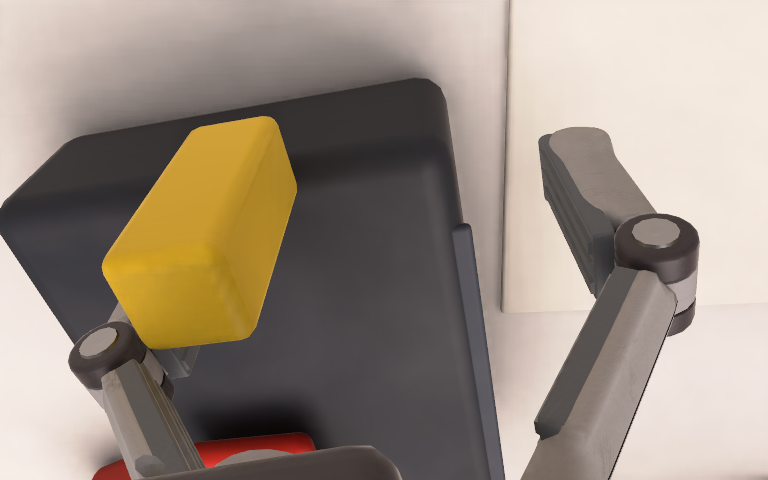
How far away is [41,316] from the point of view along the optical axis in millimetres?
239

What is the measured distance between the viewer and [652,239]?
0.091 m

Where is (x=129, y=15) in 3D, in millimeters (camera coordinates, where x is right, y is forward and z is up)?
(-71, 171, 63)

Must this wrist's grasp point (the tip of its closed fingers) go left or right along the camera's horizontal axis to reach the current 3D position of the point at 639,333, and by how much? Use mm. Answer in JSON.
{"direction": "right", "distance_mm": 36}

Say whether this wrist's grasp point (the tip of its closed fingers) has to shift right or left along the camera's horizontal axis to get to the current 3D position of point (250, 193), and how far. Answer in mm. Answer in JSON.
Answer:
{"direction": "left", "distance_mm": 21}

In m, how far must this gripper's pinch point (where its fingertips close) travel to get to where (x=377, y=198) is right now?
0.015

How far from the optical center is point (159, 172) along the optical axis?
151mm

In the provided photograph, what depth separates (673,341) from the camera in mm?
234

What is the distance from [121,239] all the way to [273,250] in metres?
0.028

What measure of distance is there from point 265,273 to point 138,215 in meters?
0.023

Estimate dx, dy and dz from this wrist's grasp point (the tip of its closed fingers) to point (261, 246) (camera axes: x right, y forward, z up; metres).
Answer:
(-0.020, -0.022, -0.005)

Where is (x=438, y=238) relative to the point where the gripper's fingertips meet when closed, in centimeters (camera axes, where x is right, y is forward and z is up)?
(1.6, 2.1, -0.4)

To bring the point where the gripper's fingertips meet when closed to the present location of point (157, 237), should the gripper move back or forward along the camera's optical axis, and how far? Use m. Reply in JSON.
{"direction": "back", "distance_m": 0.036}

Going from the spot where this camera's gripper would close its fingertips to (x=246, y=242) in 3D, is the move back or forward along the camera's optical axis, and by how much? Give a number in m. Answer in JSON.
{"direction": "back", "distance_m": 0.029}

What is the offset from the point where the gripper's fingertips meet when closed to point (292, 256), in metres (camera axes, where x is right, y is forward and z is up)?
(-0.021, 0.025, -0.008)

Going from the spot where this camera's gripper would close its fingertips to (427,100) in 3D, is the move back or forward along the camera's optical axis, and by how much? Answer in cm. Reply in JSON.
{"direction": "forward", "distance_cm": 2.8}

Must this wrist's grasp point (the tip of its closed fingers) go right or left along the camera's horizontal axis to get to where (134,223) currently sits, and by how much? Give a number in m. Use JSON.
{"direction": "left", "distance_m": 0.038}

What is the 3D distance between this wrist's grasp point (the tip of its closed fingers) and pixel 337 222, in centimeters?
2.1

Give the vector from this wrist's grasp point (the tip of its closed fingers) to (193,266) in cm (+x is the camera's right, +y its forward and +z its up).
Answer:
(-2.6, -4.0, -0.8)

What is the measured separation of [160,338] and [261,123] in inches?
1.91
